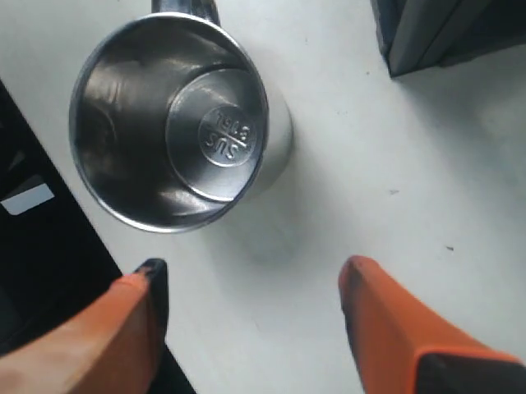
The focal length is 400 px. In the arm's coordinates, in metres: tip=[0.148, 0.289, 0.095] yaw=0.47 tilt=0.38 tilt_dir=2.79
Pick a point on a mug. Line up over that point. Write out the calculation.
Mug: at (177, 123)
Spot straight below the gripper: (306, 226)
Gap right in the image ≈ -0.067 m
Gap up in the image ≈ 0.053 m
Image right, in the arm's axes = (cos(yaw), sin(yaw)) = (cos(0.47), sin(0.47)) = (0.892, 0.453)
Image up, in the arm's axes = (-sin(yaw), cos(yaw)) = (-0.453, 0.892)
Move = gap right * image right + gap up * image up = -0.067 * (0.892, 0.453) + 0.053 * (-0.453, 0.892) = (-0.084, 0.017) m
New position = tip + move = (0.148, 0.289) + (-0.084, 0.017) = (0.064, 0.306) m
Length of the move = sqrt((-0.084)^2 + 0.017^2) = 0.086 m
Lined up before the move (within 0.02 m)? 0.086 >= 0.02, so no
